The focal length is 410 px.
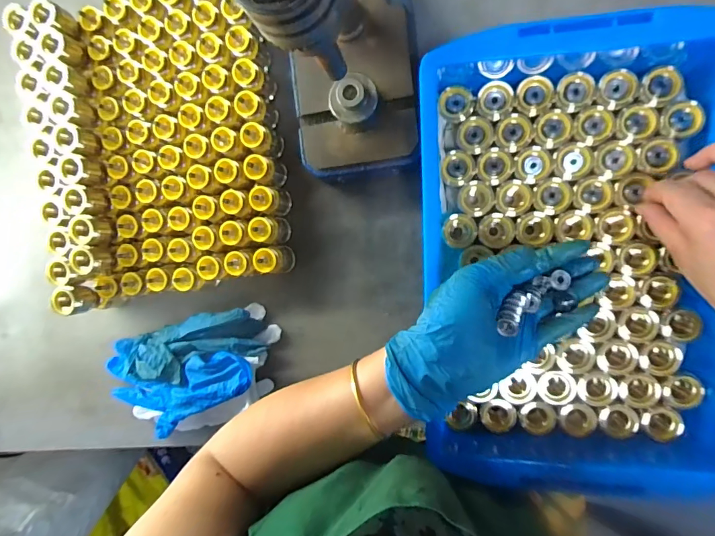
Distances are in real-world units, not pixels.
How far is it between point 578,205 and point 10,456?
0.806 meters

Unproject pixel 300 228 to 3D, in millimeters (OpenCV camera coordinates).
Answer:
(-64, -45, 470)

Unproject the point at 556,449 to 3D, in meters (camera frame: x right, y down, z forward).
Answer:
(0.179, 0.163, 0.372)

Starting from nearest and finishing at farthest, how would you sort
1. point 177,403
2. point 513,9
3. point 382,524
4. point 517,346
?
point 382,524 < point 517,346 < point 513,9 < point 177,403

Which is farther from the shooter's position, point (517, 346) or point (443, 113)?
point (443, 113)

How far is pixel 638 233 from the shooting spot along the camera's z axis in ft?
1.137

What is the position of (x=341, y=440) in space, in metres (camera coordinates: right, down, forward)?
(-0.012, 0.128, 0.308)

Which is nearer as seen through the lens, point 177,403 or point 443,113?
point 443,113

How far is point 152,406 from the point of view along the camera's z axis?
0.491 metres

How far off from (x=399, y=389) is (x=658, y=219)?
22.9 centimetres

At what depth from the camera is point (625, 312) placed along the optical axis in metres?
0.352

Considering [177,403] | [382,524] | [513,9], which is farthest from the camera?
[177,403]

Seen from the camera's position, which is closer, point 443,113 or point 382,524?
point 382,524

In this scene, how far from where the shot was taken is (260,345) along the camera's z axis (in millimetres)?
464

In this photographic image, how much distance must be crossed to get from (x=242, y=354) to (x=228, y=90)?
287 millimetres

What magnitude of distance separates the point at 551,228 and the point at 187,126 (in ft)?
1.230

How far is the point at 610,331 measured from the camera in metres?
0.355

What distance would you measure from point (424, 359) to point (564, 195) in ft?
0.635

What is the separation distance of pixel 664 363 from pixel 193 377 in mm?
463

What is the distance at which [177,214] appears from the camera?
43.8 centimetres

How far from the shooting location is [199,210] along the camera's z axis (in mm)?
437

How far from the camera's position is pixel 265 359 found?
46.8cm

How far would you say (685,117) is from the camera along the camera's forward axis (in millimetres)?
335
